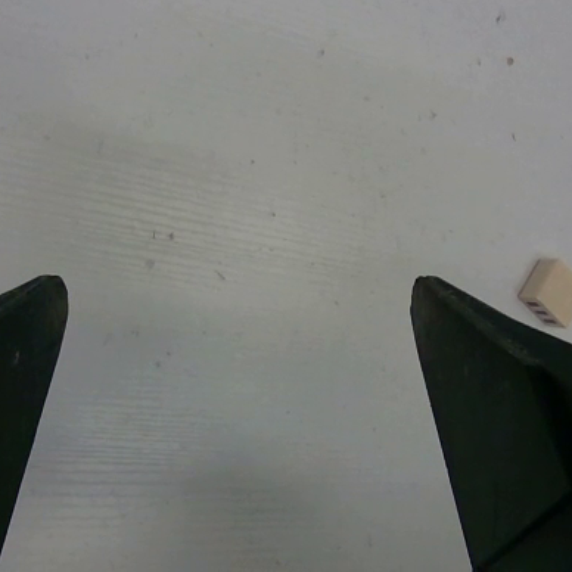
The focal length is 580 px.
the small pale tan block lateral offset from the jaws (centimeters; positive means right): 18.3
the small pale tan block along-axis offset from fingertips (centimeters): 11.7
